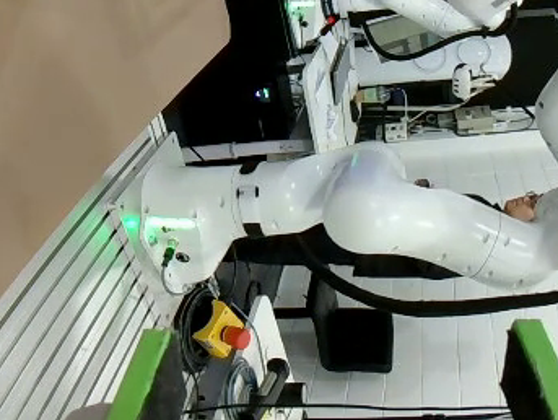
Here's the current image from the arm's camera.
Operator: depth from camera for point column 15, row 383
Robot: The camera is 59.2 cm from point column 15, row 383.
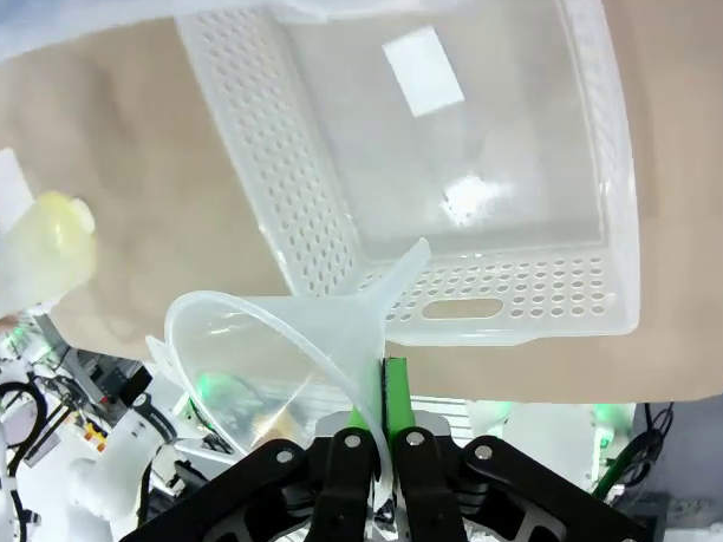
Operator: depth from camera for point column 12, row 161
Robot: The camera is 51.4 cm from point column 12, row 161.
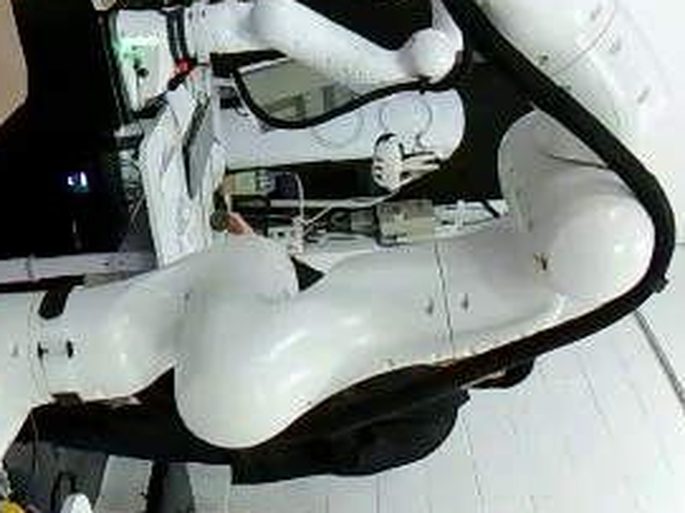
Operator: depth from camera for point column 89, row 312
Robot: The camera is 80.9 cm from point column 89, row 312.
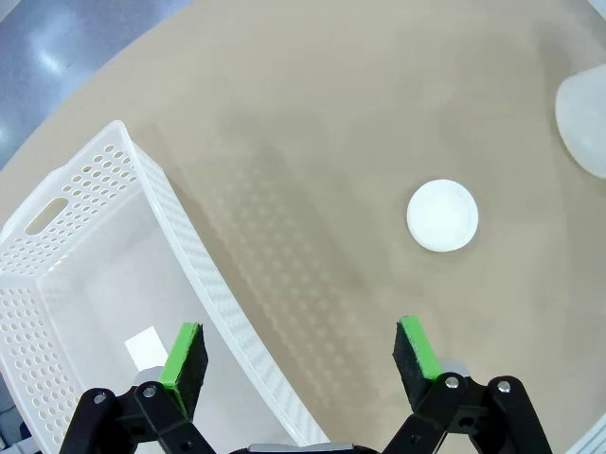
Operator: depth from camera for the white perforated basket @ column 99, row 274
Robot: The camera is 26.8 cm from the white perforated basket @ column 99, row 274.
